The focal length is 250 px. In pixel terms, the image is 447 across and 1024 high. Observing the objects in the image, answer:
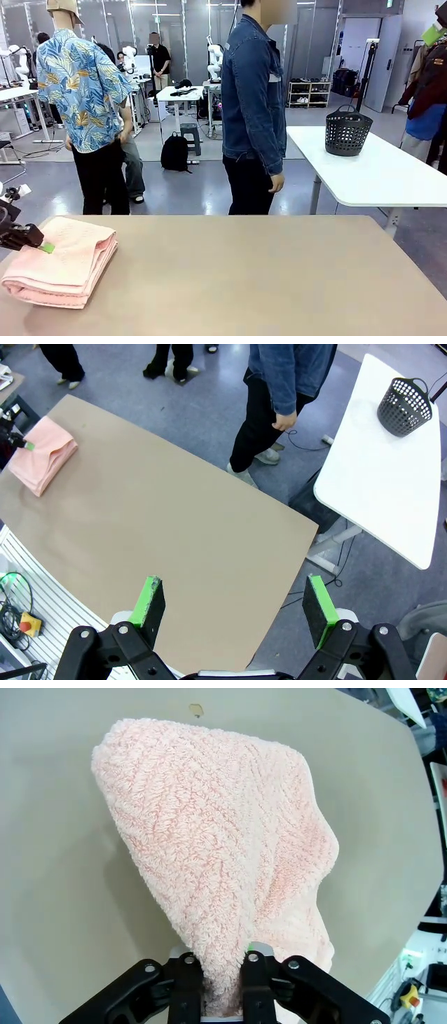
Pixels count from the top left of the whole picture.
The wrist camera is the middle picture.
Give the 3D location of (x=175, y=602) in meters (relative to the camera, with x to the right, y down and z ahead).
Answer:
(-0.138, 0.243, 0.675)

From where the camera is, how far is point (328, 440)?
193.9 cm

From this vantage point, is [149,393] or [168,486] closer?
[168,486]

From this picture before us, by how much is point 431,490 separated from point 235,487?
36.60 inches

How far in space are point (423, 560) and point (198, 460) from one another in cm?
94.1

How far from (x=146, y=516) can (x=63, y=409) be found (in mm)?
664

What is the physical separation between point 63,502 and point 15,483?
29.8 cm

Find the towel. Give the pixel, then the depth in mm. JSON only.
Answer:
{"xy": [46, 453], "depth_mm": 711}

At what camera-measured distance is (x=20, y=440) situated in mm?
645

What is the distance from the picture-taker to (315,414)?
6.781ft

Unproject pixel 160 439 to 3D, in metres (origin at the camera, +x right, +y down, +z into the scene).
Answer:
(-0.223, -0.269, 0.841)

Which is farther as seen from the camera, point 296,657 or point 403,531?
point 296,657

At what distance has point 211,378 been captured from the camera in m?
2.115

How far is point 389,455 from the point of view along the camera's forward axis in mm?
912

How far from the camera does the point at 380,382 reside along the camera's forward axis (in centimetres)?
108.7

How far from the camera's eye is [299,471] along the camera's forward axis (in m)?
1.857

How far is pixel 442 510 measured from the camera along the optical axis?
72.26 inches

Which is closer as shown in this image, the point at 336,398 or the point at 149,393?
the point at 149,393
